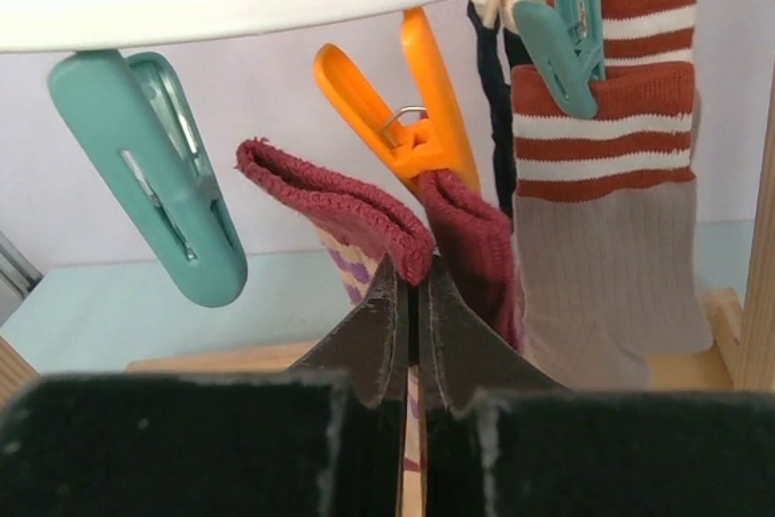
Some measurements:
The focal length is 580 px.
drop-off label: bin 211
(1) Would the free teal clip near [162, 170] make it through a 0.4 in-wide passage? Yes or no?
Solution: no
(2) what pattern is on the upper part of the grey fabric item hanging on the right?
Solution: it has rusty red and white horizontal stripes.
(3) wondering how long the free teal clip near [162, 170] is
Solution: 2.3 in
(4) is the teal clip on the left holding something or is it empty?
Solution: it's empty, nothing is hanging from it.
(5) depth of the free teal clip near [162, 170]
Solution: 4.6 in
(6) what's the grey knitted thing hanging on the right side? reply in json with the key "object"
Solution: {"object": "sock"}
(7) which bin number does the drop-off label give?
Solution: the label says bin 211.
